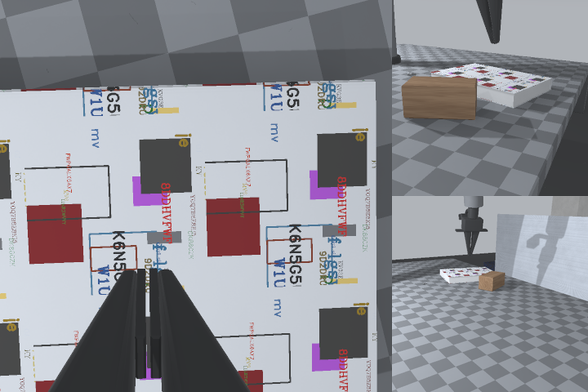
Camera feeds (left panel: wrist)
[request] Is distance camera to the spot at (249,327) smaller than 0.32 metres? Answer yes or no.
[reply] yes
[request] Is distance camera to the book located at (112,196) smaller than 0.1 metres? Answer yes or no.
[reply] no
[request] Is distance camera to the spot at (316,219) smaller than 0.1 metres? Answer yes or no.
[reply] no
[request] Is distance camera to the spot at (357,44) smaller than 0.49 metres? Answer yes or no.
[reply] yes
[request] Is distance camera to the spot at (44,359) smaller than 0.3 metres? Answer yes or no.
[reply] yes
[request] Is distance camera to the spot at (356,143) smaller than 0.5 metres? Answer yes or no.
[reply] yes
